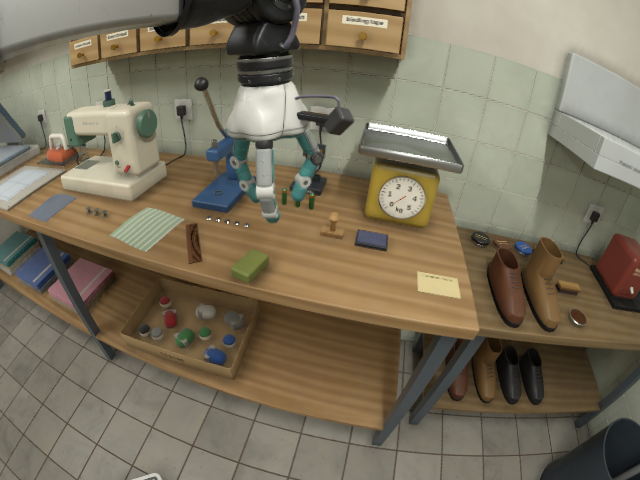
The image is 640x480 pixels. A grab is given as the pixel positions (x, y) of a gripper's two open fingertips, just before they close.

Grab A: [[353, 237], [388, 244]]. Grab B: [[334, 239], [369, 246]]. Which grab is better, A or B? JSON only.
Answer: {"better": "A", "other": "finger_hits_object"}

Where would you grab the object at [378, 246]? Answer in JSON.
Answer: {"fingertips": [[353, 237], [388, 245]]}

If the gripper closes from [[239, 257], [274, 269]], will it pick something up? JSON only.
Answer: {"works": true}

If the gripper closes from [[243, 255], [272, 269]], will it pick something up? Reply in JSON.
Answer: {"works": true}

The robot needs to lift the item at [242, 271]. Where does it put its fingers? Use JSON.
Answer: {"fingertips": [[230, 265], [263, 280]]}

